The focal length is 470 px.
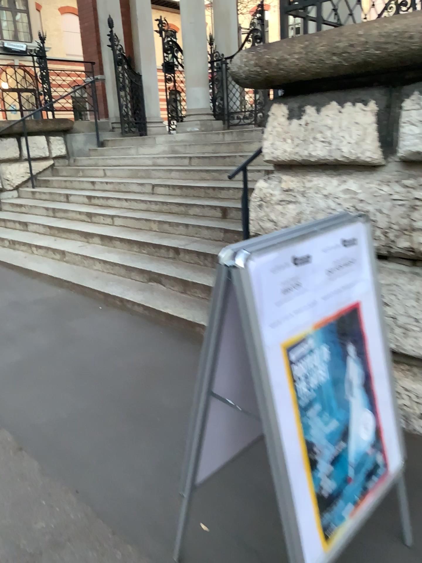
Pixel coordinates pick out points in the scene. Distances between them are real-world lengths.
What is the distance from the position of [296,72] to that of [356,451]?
5.52ft

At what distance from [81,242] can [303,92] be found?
3.19 meters

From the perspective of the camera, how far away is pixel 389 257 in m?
2.19

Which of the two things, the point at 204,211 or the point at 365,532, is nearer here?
the point at 365,532

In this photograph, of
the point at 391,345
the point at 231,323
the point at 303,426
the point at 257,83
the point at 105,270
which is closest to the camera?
the point at 231,323

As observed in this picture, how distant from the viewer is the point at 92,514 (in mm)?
1815

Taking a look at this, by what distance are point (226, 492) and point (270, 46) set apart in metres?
2.09

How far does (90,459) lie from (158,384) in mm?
675

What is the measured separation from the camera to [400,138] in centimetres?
205

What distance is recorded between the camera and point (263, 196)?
258 centimetres

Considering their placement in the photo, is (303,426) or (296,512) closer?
(296,512)

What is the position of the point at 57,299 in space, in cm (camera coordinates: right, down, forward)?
(-134, 21, 410)

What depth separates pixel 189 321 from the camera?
3.40 meters

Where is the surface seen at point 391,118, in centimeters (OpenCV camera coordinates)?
(80, -69, 206)

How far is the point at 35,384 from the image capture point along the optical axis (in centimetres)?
277

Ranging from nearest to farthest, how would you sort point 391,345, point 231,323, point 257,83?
point 231,323 → point 391,345 → point 257,83

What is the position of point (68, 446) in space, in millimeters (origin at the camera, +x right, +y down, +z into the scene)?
(-674, 812, 2223)

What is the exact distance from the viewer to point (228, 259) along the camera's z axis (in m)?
1.13

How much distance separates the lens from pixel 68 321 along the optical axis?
12.0 feet

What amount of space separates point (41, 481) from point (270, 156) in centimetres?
191

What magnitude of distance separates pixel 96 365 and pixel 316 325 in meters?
2.06

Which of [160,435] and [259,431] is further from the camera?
[160,435]

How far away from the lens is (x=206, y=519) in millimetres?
1782
